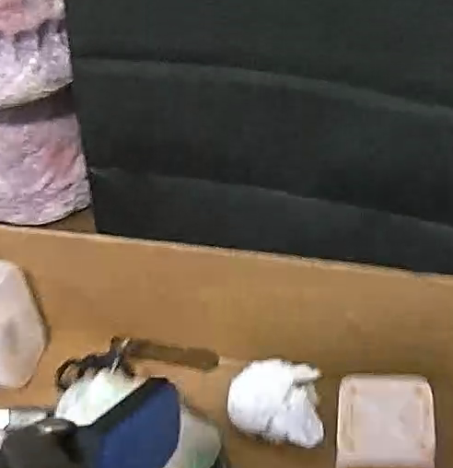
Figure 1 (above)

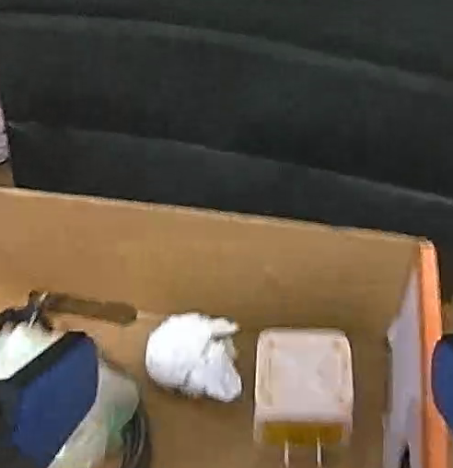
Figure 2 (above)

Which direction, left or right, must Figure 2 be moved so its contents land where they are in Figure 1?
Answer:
right
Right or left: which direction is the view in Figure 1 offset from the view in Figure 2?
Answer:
left
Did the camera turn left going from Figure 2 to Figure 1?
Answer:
yes
